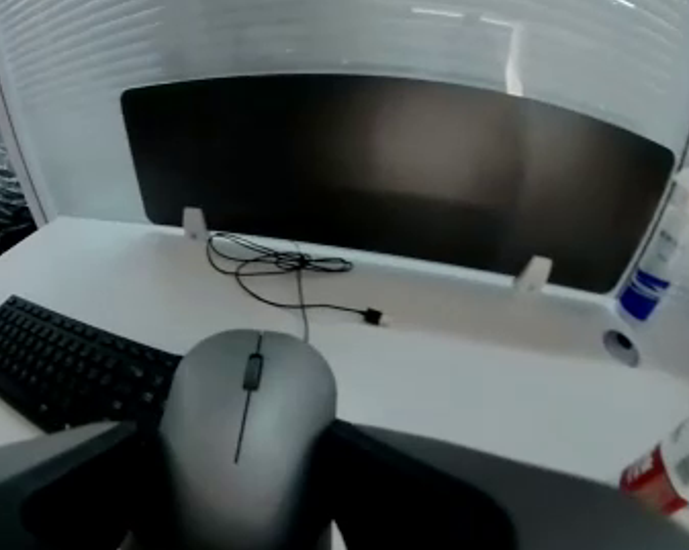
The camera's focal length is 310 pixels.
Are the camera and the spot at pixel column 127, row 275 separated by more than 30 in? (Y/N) N
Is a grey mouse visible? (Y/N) Y
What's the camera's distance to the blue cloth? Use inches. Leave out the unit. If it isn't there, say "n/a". n/a
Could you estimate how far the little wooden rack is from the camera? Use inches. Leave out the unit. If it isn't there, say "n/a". n/a
